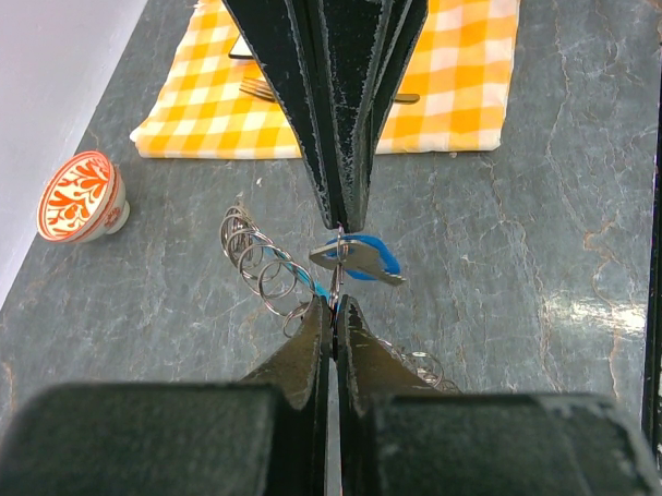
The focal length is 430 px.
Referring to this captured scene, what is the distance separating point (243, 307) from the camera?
40.7 cm

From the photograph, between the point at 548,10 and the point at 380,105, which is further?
the point at 548,10

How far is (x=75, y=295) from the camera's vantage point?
512mm

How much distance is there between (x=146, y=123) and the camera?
0.561m

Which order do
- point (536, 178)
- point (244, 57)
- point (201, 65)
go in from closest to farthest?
point (536, 178)
point (244, 57)
point (201, 65)

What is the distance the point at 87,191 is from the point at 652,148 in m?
0.585

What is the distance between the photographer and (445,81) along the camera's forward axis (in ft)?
1.305

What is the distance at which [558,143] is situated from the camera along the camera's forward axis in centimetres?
34.0

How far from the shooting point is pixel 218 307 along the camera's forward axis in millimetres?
419

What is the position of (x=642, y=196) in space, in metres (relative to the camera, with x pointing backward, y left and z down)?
(-0.300, -0.225, -0.037)

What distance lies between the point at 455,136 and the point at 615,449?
0.366 m

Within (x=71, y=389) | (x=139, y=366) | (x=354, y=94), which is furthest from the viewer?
(x=139, y=366)

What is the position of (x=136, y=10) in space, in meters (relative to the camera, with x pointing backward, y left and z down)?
(-0.707, 0.318, -0.389)

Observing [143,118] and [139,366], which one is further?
[143,118]

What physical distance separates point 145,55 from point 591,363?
0.689 metres

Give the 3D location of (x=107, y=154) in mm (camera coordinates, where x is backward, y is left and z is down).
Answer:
(-590, 306, -128)

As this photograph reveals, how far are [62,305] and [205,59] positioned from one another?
14.14 inches

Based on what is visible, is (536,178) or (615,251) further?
(536,178)

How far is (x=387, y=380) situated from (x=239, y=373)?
12.91 inches

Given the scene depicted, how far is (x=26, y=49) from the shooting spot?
0.594 meters

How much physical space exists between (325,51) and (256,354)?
0.323 metres

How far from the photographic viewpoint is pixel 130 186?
0.543m

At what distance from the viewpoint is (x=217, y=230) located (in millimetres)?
456
